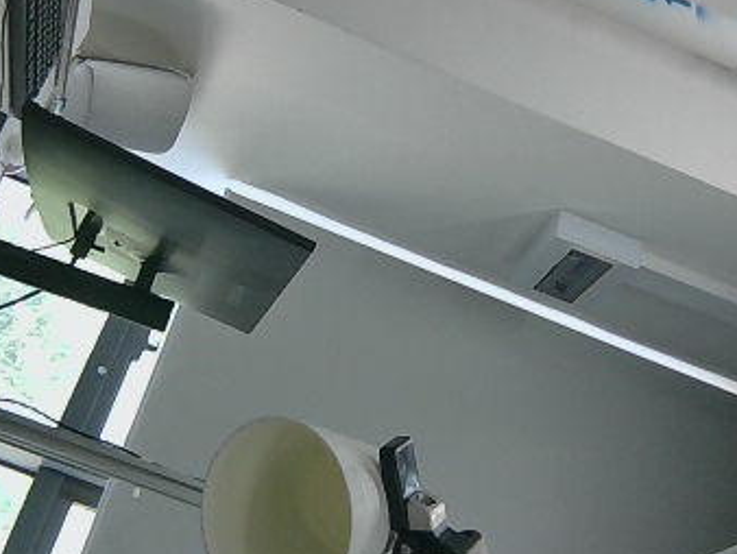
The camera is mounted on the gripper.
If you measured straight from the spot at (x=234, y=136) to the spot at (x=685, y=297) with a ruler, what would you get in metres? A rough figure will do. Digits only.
1.3

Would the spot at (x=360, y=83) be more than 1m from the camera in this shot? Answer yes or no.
Yes

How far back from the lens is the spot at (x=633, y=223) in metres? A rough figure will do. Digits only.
2.7

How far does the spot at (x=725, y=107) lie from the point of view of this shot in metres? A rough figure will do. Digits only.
2.6

